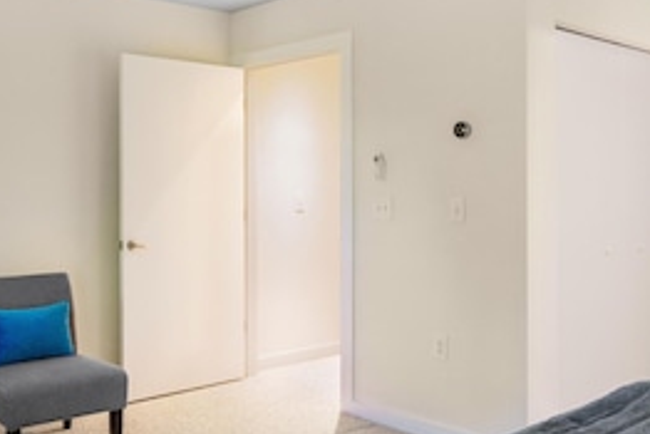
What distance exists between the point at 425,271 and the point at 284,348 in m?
1.77

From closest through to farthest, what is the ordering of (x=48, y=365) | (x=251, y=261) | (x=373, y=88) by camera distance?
(x=48, y=365), (x=373, y=88), (x=251, y=261)

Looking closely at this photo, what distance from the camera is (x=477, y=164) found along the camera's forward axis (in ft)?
12.0

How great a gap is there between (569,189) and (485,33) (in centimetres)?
88

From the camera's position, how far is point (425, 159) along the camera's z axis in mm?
3880

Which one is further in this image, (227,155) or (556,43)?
(227,155)

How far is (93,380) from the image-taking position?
3.29m

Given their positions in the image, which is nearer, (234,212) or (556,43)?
(556,43)

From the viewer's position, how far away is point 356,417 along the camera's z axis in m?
4.18

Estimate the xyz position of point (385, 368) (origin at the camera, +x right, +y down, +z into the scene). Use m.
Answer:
(0.31, 0.82, 4.06)

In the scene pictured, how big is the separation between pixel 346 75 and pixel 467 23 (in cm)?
78

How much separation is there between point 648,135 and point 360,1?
5.88ft

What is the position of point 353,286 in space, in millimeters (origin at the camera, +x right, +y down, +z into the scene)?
(145, 394, 4219)

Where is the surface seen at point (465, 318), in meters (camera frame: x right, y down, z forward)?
(0.67, 0.50, 3.72)

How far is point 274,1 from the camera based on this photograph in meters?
4.68

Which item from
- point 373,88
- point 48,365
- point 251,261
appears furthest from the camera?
point 251,261

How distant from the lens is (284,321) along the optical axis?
5.33 metres

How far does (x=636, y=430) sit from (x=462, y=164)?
2.01 metres

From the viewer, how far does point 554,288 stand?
144 inches

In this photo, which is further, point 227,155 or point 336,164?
point 336,164

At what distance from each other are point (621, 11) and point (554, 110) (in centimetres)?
89

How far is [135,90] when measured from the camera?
169 inches

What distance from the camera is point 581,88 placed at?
3.90 metres
